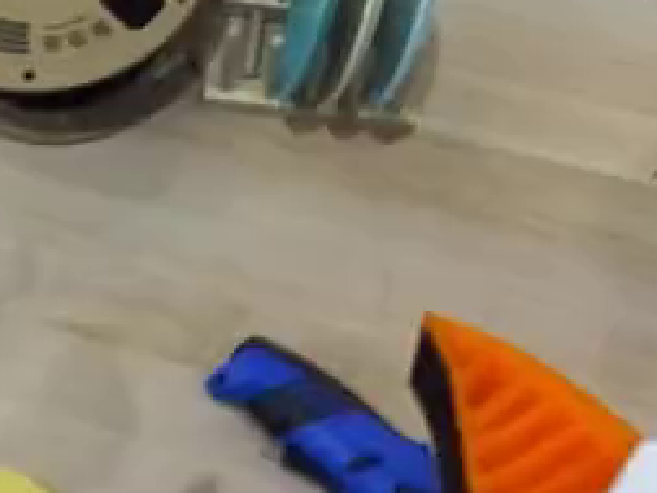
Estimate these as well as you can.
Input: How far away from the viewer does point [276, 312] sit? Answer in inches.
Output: Close to 21.4in.
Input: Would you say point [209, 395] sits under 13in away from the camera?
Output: no
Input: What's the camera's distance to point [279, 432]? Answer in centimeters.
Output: Estimated at 49.6cm.
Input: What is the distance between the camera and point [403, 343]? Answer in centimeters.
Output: Estimated at 54.9cm.
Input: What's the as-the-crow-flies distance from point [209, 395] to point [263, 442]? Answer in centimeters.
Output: Looks like 3.9cm.
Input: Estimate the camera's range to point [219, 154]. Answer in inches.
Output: The depth is 22.6in.
